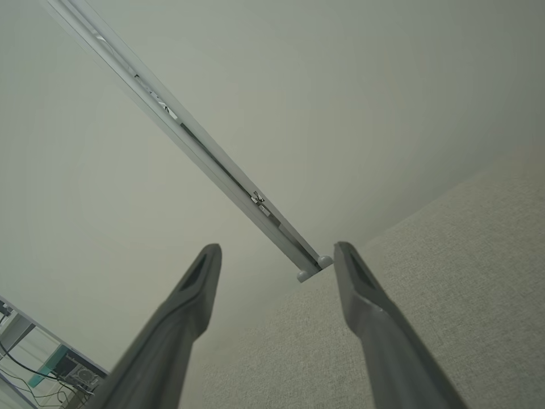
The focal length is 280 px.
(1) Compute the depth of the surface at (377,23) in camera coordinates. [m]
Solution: 0.545
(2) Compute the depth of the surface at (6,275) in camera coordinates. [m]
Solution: 0.938
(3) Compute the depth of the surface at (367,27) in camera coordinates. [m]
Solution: 0.551
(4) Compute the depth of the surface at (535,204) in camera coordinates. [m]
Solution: 0.272
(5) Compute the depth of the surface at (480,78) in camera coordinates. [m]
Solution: 0.552
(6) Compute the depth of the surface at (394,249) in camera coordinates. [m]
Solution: 0.377
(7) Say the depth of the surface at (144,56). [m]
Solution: 0.624
